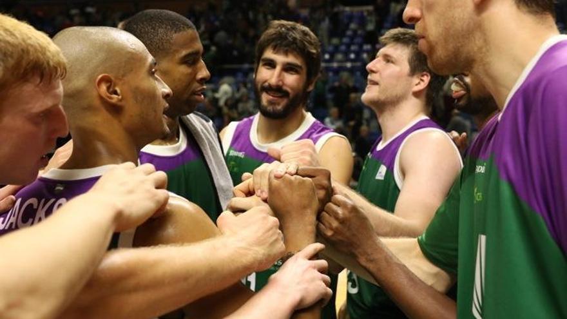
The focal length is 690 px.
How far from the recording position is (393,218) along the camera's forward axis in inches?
116

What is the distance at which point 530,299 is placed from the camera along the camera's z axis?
148cm

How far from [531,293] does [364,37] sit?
47.6 ft

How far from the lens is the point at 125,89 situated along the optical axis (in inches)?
78.9

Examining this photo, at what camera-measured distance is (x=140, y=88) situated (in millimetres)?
2029

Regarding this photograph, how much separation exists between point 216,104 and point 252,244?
38.8 feet

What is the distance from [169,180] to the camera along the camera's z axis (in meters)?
3.29

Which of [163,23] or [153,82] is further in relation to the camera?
[163,23]

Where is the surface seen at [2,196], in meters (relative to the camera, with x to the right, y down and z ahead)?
(-0.87, 0.11, 2.15)

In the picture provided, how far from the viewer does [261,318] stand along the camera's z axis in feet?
5.28

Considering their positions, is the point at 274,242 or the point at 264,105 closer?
the point at 274,242

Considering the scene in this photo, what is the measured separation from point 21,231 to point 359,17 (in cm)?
1593

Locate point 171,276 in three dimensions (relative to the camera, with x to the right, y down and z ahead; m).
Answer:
(-0.24, 0.26, 1.51)

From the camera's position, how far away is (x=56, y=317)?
1233mm

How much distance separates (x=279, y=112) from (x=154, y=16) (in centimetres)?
111

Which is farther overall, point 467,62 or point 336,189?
point 336,189

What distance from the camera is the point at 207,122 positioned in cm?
365

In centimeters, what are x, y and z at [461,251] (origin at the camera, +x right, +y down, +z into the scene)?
(47, 24, 184)

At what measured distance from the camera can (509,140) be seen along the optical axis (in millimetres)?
1550

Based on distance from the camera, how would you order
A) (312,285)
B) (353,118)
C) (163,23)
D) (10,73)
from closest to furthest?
1. (10,73)
2. (312,285)
3. (163,23)
4. (353,118)

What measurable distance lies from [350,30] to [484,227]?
14.8m

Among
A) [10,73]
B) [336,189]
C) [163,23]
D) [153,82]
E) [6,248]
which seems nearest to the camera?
[6,248]

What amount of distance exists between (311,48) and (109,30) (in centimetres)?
222
